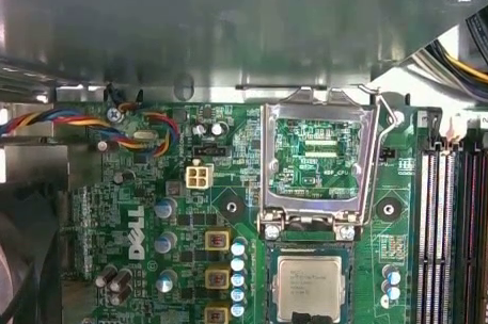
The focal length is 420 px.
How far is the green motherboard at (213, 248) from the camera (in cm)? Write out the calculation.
Real size ≈ 19.2 cm
Edge pixels: (67, 265), (462, 220)
Size in pixels = sqrt((462 - 67)^2 + (265 - 220)^2) = 398 px
Depth = focal length * real size / size in pixels = 420 * 19.2 / 398 = 20.3 cm
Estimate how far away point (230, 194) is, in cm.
20.3
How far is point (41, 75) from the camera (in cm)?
17.2
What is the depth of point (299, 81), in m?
0.19
